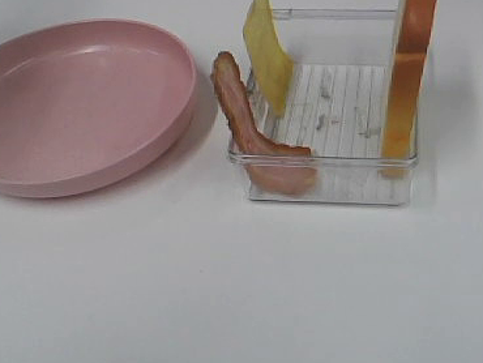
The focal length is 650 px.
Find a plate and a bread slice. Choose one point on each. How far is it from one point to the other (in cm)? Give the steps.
Plate: pixel (72, 106), depth ≈ 55.5 cm
Bread slice: pixel (418, 1), depth ≈ 42.0 cm
Difference across the image ≈ 27.8 cm
Depth difference = 55.5 - 42.0 = 13.5 cm
Total distance = √(difference across the image² + depth difference²) = √(27.8² + 13.5²) = 30.9 cm
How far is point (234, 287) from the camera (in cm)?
43.4
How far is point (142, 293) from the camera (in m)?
0.434
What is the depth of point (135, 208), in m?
0.485
